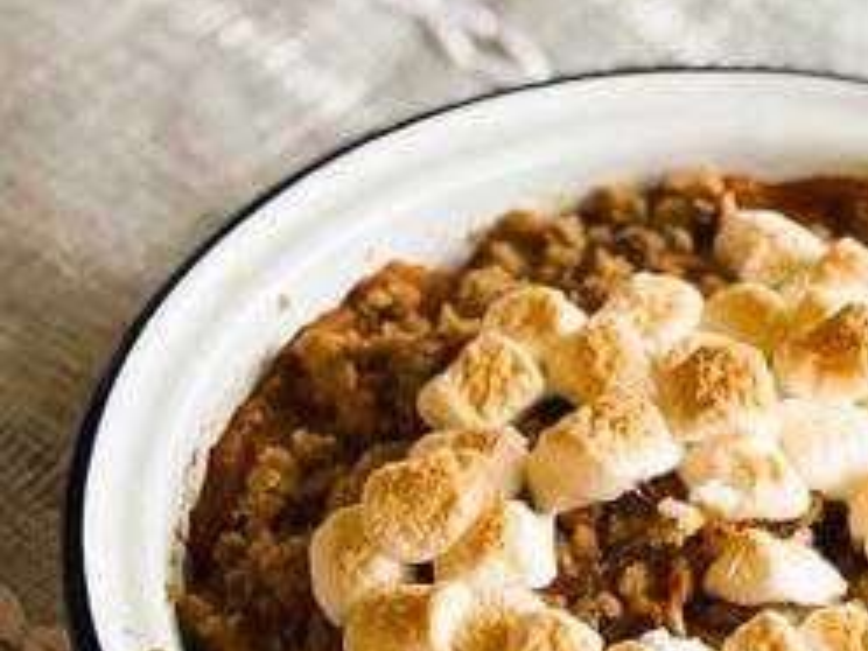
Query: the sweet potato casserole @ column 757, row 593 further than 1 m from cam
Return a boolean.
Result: false
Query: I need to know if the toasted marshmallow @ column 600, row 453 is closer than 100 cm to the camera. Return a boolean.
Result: true
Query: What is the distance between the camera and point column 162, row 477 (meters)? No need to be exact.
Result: The camera is 0.54 m from point column 162, row 477.
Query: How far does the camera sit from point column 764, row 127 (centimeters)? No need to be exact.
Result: Approximately 60 cm.
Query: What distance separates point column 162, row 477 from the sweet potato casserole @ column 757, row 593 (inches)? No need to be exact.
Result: Close to 4 in.
